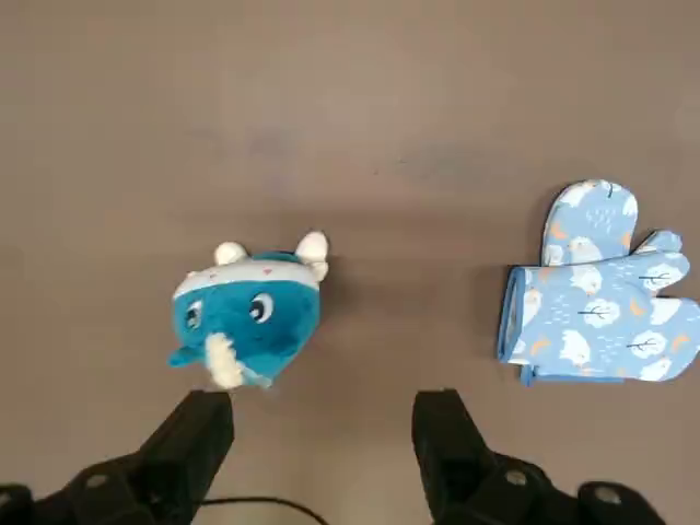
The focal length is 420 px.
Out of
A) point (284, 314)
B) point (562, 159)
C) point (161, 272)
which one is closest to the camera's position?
point (284, 314)

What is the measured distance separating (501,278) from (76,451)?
0.641 metres

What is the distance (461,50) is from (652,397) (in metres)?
0.532

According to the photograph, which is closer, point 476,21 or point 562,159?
point 476,21

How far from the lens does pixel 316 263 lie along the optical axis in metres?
0.493

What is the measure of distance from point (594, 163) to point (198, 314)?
0.473m

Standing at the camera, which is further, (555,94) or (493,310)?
(493,310)

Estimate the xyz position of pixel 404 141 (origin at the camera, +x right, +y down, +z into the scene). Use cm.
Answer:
(5.9, -14.6, 49.3)

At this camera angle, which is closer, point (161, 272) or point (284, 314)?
point (284, 314)

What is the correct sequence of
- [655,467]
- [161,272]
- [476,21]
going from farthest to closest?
[655,467] > [161,272] > [476,21]

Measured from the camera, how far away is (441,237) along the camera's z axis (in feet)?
1.719

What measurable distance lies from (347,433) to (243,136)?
0.420 m

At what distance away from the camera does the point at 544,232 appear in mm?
520

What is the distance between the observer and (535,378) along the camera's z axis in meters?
0.568

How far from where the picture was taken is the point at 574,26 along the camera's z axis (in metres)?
0.463

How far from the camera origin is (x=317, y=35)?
1.517 feet

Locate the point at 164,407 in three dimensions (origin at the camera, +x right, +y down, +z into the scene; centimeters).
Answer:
(-26.2, 19.5, 58.3)

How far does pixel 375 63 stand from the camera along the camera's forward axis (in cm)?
47.1

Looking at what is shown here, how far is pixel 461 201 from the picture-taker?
0.512 meters

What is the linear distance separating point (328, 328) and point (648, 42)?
497 millimetres

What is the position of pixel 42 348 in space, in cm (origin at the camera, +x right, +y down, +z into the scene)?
(-41.5, 10.8, 55.9)

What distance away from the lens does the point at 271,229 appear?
1.702ft

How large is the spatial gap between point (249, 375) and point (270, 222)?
0.684 feet
